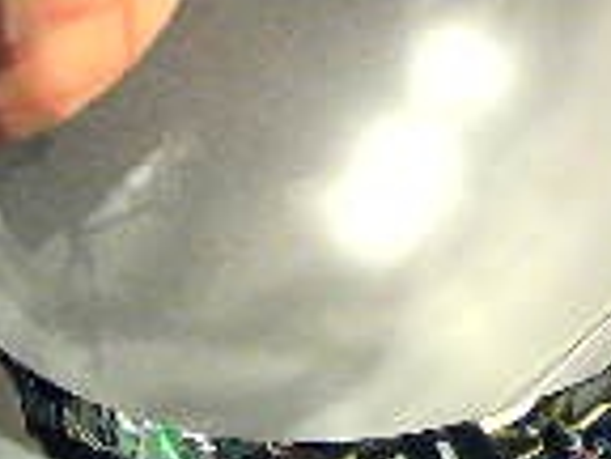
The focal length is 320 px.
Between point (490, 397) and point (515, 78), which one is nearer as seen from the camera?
point (515, 78)

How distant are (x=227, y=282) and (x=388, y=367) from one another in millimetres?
118

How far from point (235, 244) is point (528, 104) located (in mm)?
140

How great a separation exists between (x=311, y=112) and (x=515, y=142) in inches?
3.74

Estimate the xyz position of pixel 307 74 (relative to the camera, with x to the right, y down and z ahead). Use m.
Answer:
(-0.002, -0.050, 0.099)

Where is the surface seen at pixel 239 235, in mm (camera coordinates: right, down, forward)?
(-26, 3, 133)

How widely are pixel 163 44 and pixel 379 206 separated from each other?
0.098 meters

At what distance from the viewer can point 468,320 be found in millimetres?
191

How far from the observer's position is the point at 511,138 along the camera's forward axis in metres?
0.119

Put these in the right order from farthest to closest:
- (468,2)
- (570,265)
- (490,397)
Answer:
(490,397), (570,265), (468,2)

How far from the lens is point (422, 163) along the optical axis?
12.1 cm

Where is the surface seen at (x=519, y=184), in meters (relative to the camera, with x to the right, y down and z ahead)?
(0.105, -0.017, 0.135)

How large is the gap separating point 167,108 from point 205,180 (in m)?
0.028

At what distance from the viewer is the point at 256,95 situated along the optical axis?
0.335 ft

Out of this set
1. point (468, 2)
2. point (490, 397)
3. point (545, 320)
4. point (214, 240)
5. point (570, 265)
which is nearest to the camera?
point (468, 2)

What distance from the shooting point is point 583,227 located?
0.166 m

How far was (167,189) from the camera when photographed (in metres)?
0.119

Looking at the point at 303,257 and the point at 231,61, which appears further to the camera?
the point at 303,257

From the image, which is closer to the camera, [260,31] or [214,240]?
[260,31]

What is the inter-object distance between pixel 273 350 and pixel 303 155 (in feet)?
0.356

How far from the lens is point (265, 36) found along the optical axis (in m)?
0.091

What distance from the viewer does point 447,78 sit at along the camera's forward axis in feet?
0.331

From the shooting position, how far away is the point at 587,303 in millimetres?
233
